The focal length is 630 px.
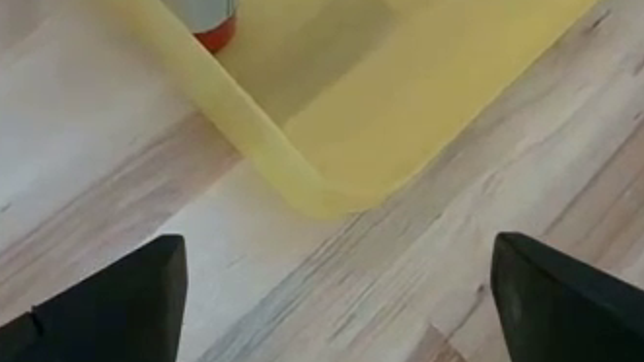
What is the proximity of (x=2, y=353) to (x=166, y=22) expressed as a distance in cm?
15.1

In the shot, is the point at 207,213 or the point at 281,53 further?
the point at 281,53

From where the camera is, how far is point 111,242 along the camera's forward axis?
220 millimetres

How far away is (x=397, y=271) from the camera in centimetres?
23.5

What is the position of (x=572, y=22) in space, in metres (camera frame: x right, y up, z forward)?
(0.110, 0.070, 0.281)

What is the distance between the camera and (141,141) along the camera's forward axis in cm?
23.3

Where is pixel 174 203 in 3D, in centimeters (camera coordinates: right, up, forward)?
(-5.4, -0.8, 22.8)

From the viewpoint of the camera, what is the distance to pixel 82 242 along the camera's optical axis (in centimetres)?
21.9

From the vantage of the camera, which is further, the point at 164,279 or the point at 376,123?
the point at 376,123

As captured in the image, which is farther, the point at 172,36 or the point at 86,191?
the point at 86,191

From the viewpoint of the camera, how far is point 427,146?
0.826ft

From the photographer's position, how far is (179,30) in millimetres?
191

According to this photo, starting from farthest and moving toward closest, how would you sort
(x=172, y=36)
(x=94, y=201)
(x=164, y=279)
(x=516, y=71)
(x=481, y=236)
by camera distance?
(x=516, y=71), (x=481, y=236), (x=94, y=201), (x=172, y=36), (x=164, y=279)

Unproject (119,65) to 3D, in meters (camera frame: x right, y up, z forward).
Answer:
(-0.079, 0.045, 0.241)

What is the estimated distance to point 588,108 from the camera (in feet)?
0.886

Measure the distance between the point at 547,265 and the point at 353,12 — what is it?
0.630 ft

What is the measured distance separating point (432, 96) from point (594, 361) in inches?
7.39

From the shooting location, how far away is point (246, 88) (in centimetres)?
24.6

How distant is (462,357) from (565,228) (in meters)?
0.067

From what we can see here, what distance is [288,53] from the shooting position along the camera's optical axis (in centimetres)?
25.4

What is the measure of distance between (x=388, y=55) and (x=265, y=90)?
2.12 inches

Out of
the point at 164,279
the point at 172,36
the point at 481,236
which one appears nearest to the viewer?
the point at 164,279

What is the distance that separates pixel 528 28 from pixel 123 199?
0.185 m
